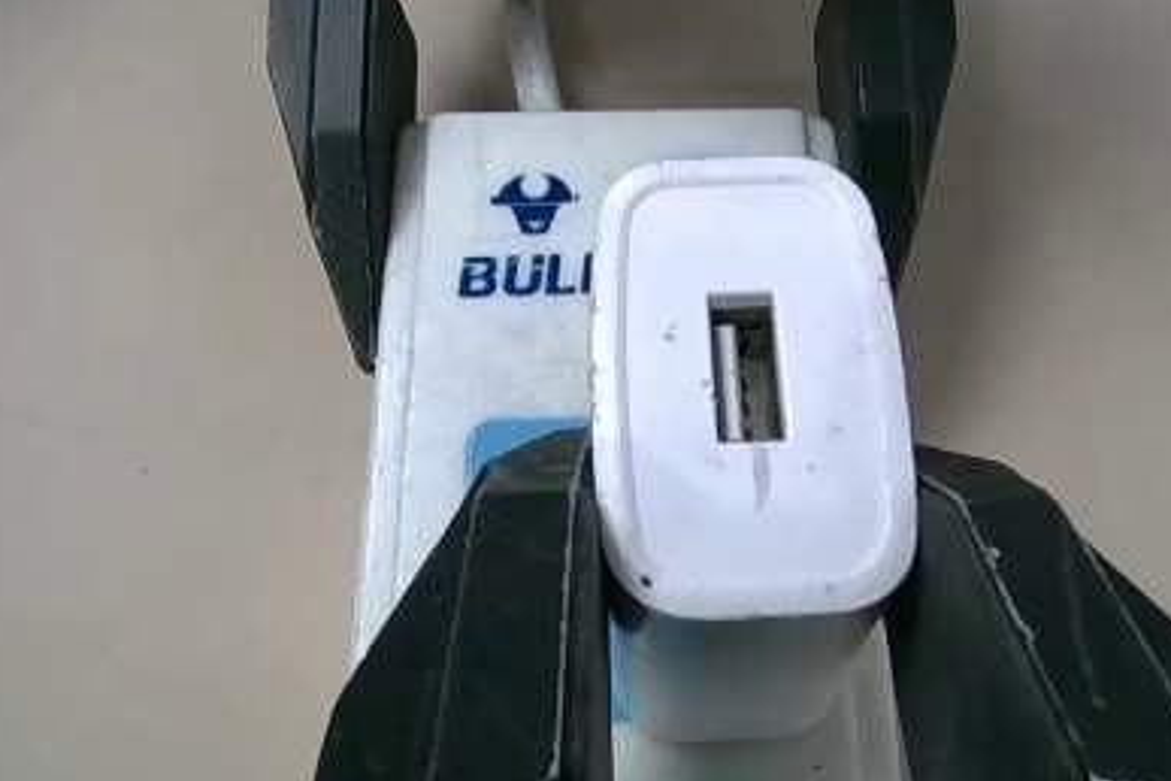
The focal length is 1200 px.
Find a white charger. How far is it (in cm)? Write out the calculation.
Pixel: (748, 376)
Edge pixels: (593, 460), (910, 433)
Span in pixels = sqrt((910 - 593)^2 + (460 - 433)^2) = 318 px
Actual span: about 2.3 cm
Distance = focal length * actual span / span in pixels = 1200 * 2.3 / 318 = 8.7 cm
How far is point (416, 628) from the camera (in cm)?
7.2
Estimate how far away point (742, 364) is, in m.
0.093
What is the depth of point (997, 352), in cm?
17.6
